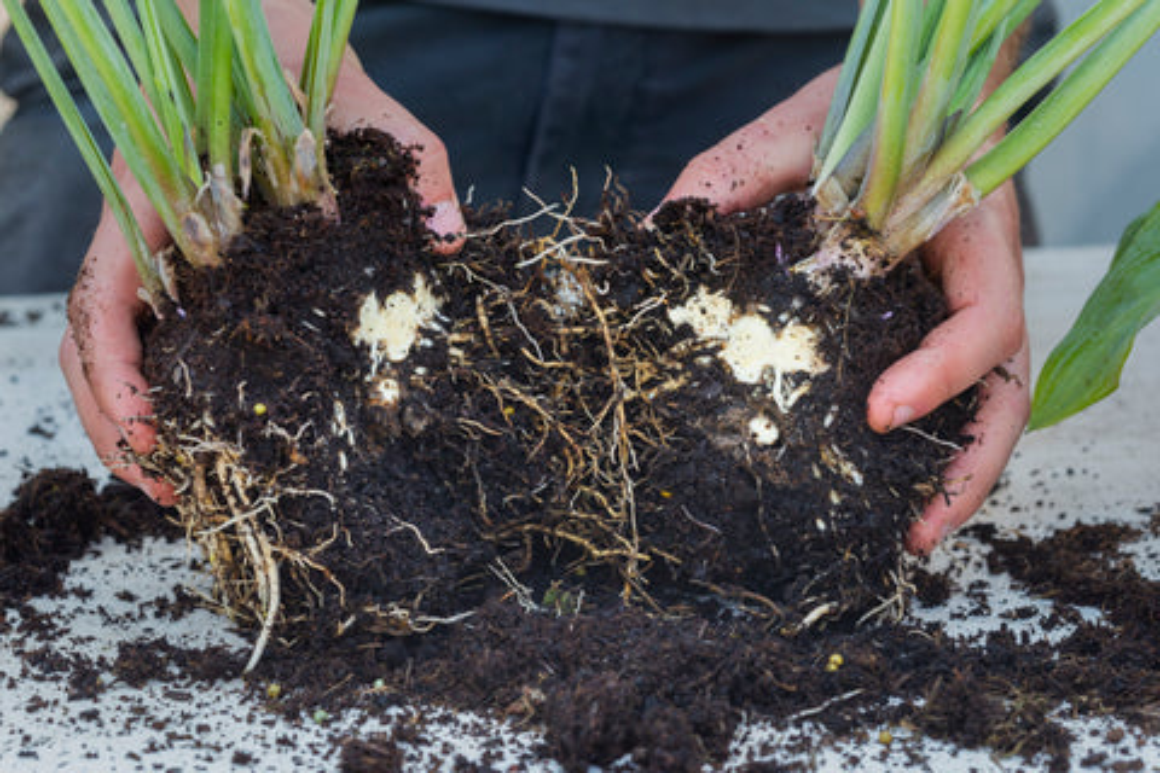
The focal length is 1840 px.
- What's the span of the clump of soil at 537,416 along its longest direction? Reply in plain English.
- The span of the clump of soil at 537,416 along its longest direction is 250 mm.
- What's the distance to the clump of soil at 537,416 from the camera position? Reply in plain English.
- The clump of soil at 537,416 has a depth from the camera of 578 mm.
